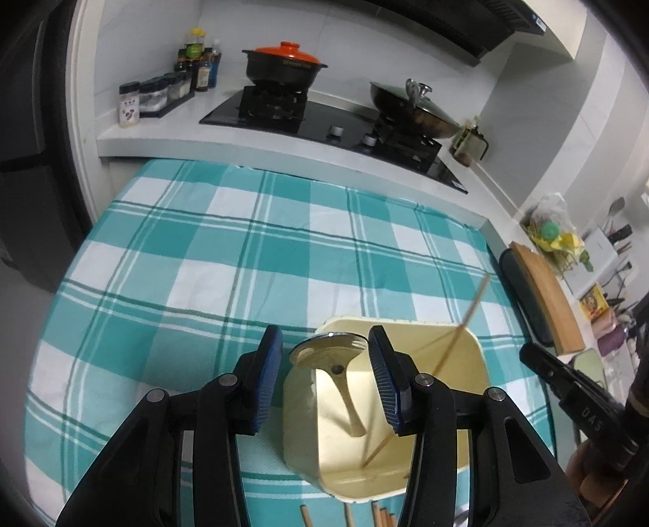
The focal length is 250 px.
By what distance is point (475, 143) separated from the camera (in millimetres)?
818

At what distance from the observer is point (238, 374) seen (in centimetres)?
8.3

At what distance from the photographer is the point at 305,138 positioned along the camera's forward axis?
0.515 m

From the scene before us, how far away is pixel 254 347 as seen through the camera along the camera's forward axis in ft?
0.854

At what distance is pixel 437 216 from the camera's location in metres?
0.568

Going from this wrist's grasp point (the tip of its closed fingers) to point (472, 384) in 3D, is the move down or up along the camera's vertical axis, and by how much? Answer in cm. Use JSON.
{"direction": "down", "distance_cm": 7.1}

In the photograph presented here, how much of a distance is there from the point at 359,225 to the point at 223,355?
32.1 cm

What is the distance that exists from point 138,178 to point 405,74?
38.57 inches

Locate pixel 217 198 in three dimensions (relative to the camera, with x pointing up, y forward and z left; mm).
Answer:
(119, 390, 179)

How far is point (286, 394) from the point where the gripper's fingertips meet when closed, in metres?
0.121

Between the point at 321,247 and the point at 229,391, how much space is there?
0.325m

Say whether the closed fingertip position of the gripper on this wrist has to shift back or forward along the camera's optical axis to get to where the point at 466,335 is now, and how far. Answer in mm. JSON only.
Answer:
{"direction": "forward", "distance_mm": 68}

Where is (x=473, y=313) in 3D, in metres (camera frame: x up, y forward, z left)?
(-0.079, 0.380, -0.267)

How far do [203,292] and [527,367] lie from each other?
0.594 meters

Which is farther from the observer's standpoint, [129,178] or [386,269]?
[129,178]

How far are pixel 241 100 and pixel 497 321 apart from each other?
811mm

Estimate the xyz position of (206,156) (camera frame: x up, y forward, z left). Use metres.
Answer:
(0.227, 0.432, 0.235)

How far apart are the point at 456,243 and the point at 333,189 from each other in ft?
1.031

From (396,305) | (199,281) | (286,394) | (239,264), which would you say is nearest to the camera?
(286,394)

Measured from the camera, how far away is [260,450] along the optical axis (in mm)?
190

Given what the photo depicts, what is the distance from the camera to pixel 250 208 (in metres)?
0.398

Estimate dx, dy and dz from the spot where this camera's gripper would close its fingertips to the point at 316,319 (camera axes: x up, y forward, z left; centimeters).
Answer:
(-2.8, 17.6, 0.7)

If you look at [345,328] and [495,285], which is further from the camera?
[495,285]

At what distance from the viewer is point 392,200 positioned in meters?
0.536

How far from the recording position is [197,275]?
0.958 feet

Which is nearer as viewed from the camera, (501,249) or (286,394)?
(286,394)

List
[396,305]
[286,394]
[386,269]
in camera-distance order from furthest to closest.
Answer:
[386,269]
[396,305]
[286,394]
